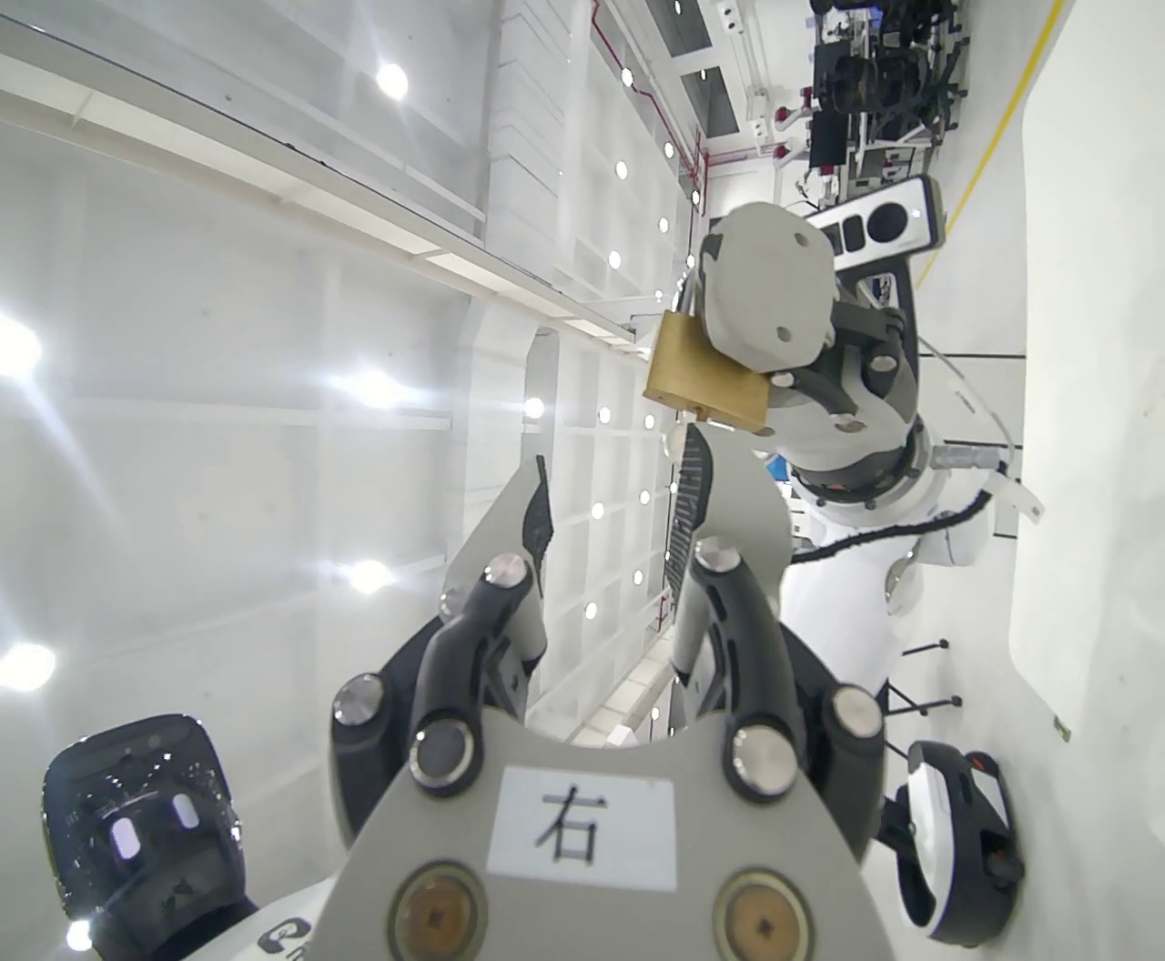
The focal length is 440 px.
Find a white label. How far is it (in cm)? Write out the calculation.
Pixel: (560, 825)
Opposite edges: (494, 821), (675, 837)
Apparent size = sqrt((675 - 494)^2 + (837 - 821)^2) = 182 px
Real size: about 2.2 cm
Distance from the camera = focal length * real size / apparent size = 440 * 2.2 / 182 = 5.3 cm
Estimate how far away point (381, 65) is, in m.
3.017
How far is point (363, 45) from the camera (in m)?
2.894
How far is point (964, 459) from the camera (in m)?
0.215
